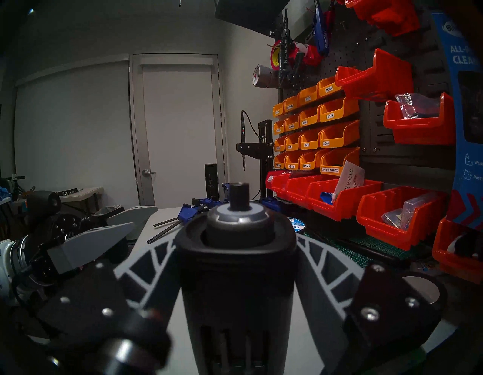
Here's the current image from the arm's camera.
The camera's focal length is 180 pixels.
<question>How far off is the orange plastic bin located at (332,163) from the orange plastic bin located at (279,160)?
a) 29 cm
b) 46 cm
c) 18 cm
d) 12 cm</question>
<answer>a</answer>
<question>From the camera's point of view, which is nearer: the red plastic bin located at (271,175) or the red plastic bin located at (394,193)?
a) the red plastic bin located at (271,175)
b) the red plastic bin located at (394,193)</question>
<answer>b</answer>
